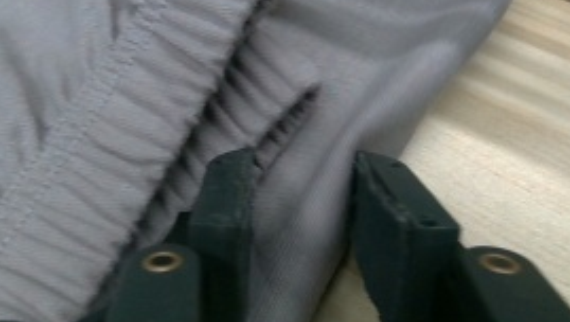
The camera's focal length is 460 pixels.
The z-distance from the camera to the elastic waistband near 132,117 is 10cm.
The vector from the elastic waistband near 132,117 to the point at 185,206 has a length of 2cm.
Of the point at 462,206 and the point at 257,206, the shallower in depth is the point at 257,206.
Looking through the camera, the point at 234,265 is about 7cm away.
